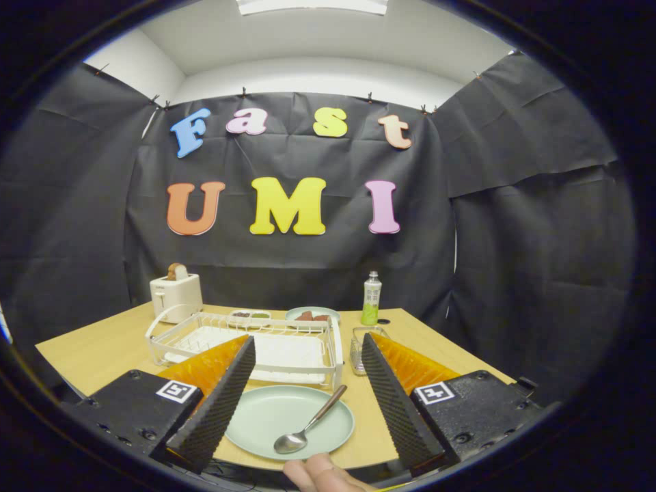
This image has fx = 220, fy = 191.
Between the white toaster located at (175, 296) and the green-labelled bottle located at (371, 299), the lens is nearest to the white toaster.
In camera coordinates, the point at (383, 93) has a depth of 44.8in.
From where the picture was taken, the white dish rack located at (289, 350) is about 19.3in away.
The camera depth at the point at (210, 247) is 36.8in.
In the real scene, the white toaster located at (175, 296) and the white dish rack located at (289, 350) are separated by 16.5in, point to point.
